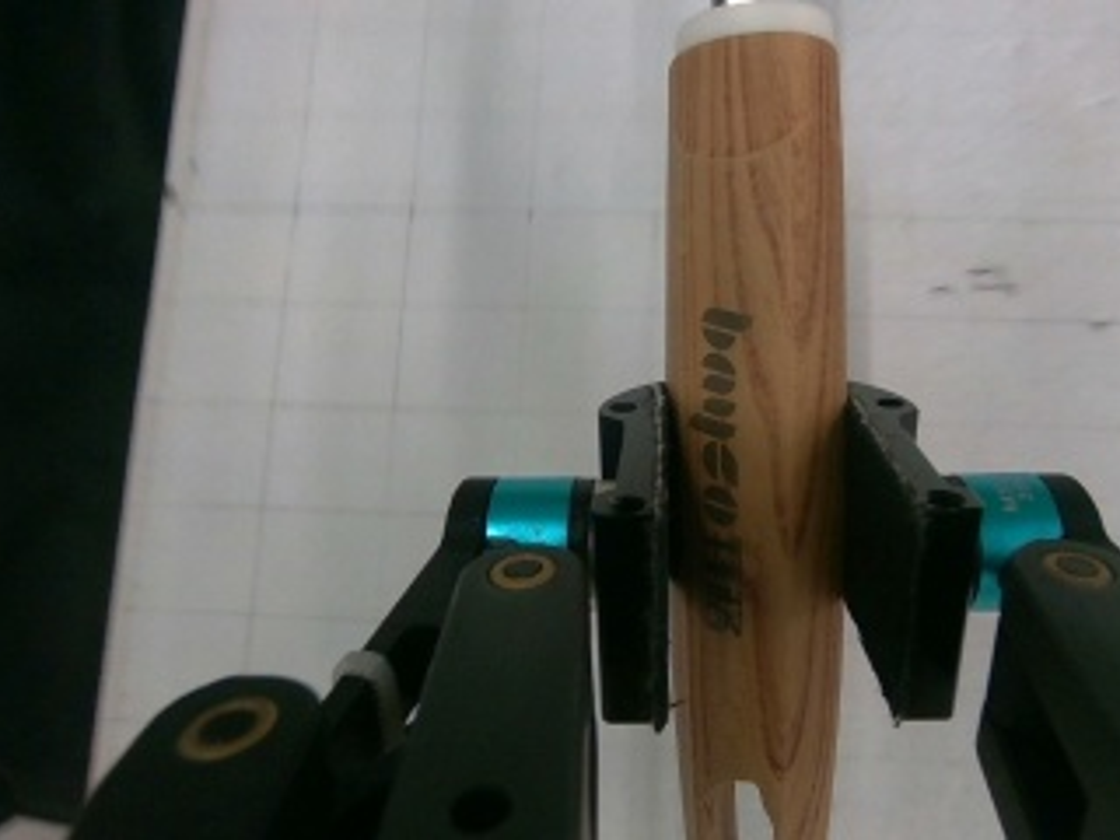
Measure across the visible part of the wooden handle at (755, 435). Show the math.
Actual span ≈ 1.7 cm
Opposite edges: (680, 435), (838, 435)
Span in the image = 838 - 680 = 158 px
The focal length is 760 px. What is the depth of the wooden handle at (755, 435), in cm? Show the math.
Distance = focal length · actual span / span in the image = 760 · 1.7 / 158 = 8.2 cm
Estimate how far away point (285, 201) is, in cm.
15.0
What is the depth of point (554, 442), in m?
0.141
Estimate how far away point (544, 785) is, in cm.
4.5
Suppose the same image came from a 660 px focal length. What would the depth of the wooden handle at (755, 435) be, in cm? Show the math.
Distance = focal length · actual span / span in the image = 660 · 1.7 / 158 = 7.1 cm
